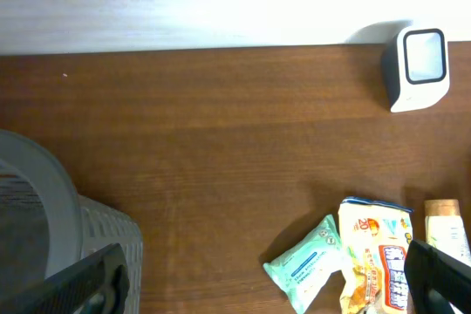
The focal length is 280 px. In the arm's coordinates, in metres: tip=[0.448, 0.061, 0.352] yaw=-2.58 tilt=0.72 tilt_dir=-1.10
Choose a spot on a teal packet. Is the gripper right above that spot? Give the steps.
Teal packet: pixel (300, 269)
Where the gripper would land: (248, 238)
Gap right in the image ~ 0.076 m
Gap up in the image ~ -0.044 m
Image right, in the arm's axes = (cos(yaw), sin(yaw)) = (cos(-2.58), sin(-2.58)) = (-0.846, -0.533)
Image up, in the arm's axes = (-sin(yaw), cos(yaw)) = (0.533, -0.846)
Move = gap right * image right + gap up * image up = 0.076 * (-0.846, -0.533) + (-0.044) * (0.533, -0.846) = (-0.088, -0.003) m
New position = tip + move = (0.448, 0.061) + (-0.088, -0.003) = (0.360, 0.058) m
Distance to move = sqrt((-0.088)**2 + (-0.003)**2) = 0.088 m
Lined up (within 0.02 m)? 0.088 >= 0.02, so no
